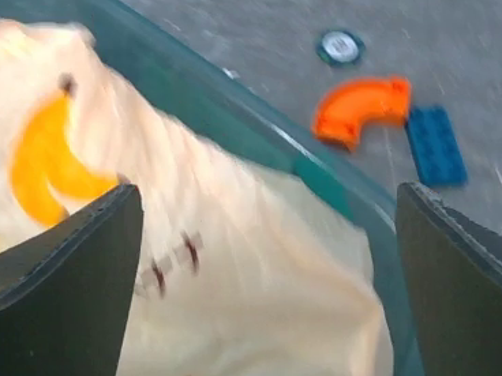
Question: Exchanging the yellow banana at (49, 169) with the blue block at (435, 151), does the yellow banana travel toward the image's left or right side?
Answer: right

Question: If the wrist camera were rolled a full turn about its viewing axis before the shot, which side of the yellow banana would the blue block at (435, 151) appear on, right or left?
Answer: right

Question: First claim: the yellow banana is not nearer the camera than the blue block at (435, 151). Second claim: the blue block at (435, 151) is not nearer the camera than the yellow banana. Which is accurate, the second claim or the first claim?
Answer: the second claim

